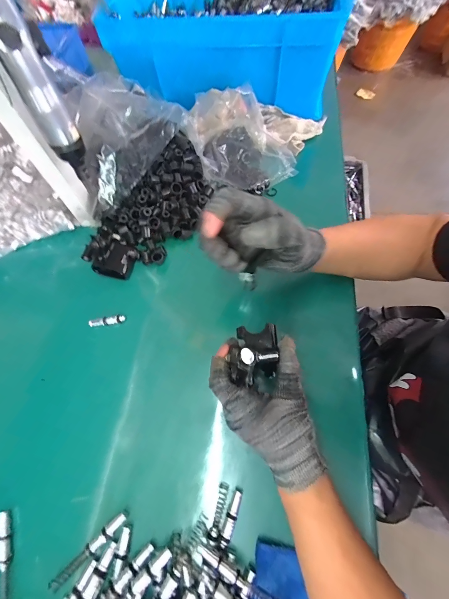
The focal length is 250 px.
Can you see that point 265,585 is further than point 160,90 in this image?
No

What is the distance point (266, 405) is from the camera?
23.7cm

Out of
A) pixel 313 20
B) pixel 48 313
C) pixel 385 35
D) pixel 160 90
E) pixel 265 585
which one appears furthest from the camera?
pixel 385 35

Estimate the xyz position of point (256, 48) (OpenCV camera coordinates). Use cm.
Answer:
(5.5, -42.9, 43.4)

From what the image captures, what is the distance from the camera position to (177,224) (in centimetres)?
42.4

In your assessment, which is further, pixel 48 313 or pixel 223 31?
pixel 48 313

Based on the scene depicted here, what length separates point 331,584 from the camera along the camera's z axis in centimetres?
19.9

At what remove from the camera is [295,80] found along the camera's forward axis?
0.485m

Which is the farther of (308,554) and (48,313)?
(48,313)

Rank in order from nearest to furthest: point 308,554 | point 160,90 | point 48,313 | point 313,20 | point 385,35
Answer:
point 308,554, point 313,20, point 160,90, point 48,313, point 385,35

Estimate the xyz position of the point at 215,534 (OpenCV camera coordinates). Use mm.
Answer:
(-9, 241, 261)

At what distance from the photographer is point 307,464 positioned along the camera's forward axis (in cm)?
23.2

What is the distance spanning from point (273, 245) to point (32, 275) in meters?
0.572

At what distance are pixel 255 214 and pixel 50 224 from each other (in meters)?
0.371

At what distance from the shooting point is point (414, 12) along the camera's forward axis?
1310 millimetres

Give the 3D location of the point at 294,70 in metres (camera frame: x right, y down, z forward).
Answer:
(0.129, -0.424, 0.471)

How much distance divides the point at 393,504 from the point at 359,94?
7.425 ft

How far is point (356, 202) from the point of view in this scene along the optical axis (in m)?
0.812

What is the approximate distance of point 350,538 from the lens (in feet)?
0.698

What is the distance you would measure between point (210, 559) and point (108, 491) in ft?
1.689

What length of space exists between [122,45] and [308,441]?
688 mm

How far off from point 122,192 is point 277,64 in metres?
0.368

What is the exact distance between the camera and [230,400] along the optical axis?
23.8cm
